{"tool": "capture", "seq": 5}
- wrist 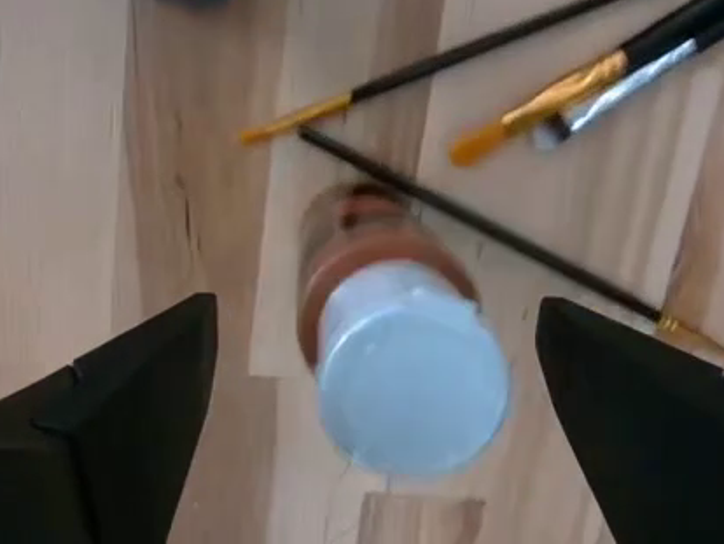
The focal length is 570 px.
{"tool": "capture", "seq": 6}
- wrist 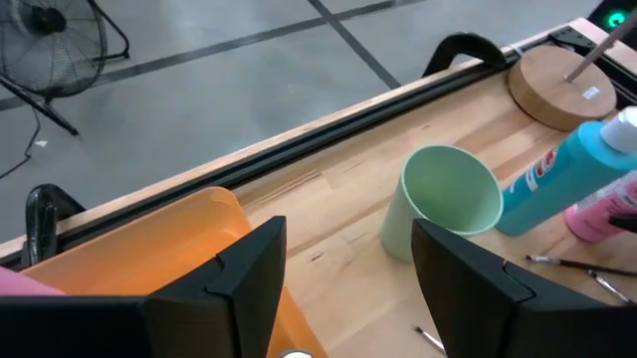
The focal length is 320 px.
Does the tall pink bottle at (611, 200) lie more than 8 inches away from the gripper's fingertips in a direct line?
Yes.

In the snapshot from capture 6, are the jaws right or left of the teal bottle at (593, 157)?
Left.

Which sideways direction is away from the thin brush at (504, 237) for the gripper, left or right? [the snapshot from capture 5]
Left.

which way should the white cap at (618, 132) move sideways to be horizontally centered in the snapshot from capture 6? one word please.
Left.

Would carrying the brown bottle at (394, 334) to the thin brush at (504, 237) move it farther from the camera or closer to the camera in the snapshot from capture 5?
Farther.

